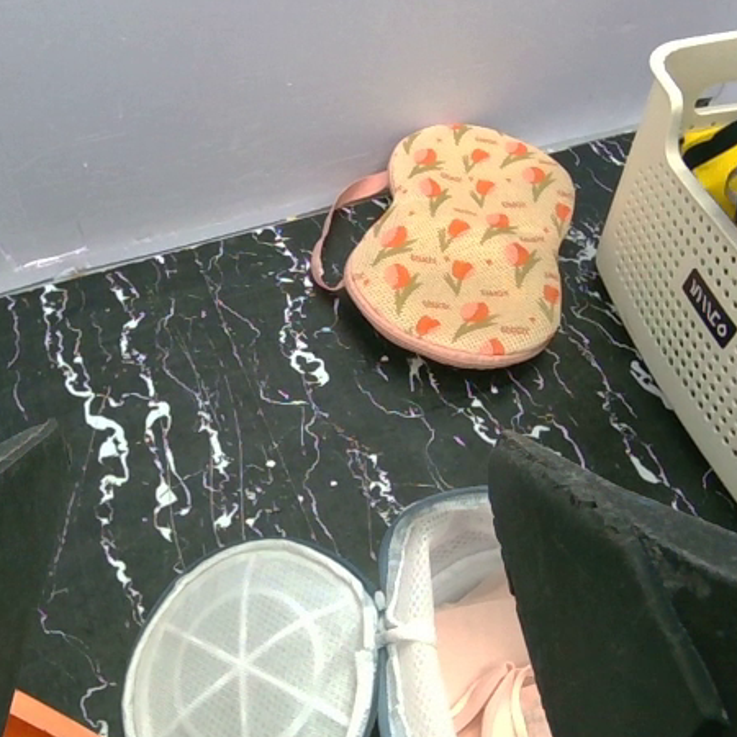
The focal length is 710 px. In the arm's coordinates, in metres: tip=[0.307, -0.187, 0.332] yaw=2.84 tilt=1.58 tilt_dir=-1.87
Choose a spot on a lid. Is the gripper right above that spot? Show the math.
Lid: at (254, 655)
Going straight down, the gripper lands: below the image
Offset right in the image ~ -0.017 m
Offset up in the image ~ 0.048 m
Image right, in the arm's axes = (cos(yaw), sin(yaw)) = (cos(2.84), sin(2.84)) = (-0.955, 0.297)
Image up, in the arm's axes = (-sin(yaw), cos(yaw)) = (-0.297, -0.955)
Move = offset right * image right + offset up * image up = -0.017 * (-0.955, 0.297) + 0.048 * (-0.297, -0.955) = (0.002, -0.051) m
Goal = tip + move = (0.307, -0.187) + (0.002, -0.051) = (0.309, -0.238) m
Length of the move = sqrt(0.002**2 + (-0.051)**2) = 0.051 m
Lined up (within 0.02 m)? 0.051 >= 0.02, so no
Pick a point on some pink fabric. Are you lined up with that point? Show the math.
Pink fabric: at (482, 651)
Going straight down, the gripper lands: below the image
Offset right in the image ~ 0.114 m
Offset up in the image ~ 0.055 m
Image right, in the arm's axes = (cos(yaw), sin(yaw)) = (cos(2.84), sin(2.84)) = (-0.955, 0.297)
Image up, in the arm's axes = (-sin(yaw), cos(yaw)) = (-0.297, -0.955)
Move = offset right * image right + offset up * image up = 0.114 * (-0.955, 0.297) + 0.055 * (-0.297, -0.955) = (-0.125, -0.019) m
Goal = tip + move = (0.307, -0.187) + (-0.125, -0.019) = (0.182, -0.206) m
Length of the move = sqrt((-0.125)**2 + (-0.019)**2) = 0.126 m
Lined up (within 0.02 m)? 0.126 >= 0.02, so no
